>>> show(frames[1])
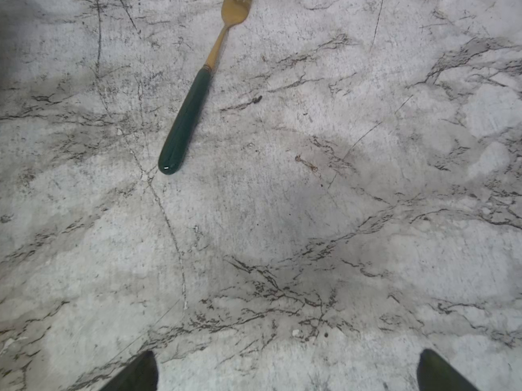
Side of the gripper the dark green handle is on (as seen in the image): left
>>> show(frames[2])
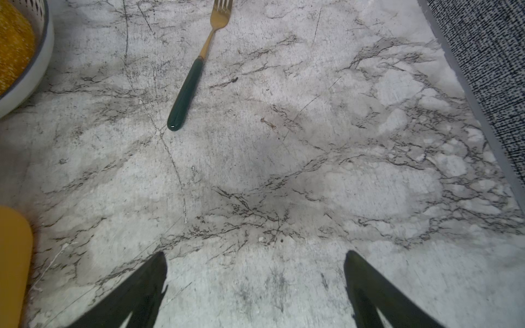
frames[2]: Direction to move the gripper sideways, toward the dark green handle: left.
